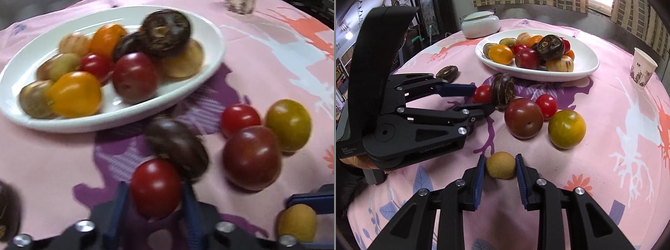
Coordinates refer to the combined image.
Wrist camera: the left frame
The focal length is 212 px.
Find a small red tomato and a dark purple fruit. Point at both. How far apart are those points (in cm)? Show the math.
Small red tomato: at (156, 187), depth: about 10.8 cm
Dark purple fruit: at (176, 148), depth: about 11.0 cm
Gap in the image plane: about 2.3 cm
Depth gap = 11.0 - 10.8 = 0.2 cm
Straight-line distance = sqrt(gap in the image plane^2 + depth gap^2) = sqrt(2.3^2 + 0.2^2) = 2.3 cm
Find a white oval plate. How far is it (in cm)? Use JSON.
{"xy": [208, 28], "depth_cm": 21.9}
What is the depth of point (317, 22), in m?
0.296
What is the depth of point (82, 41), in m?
0.198
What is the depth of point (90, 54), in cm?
20.4
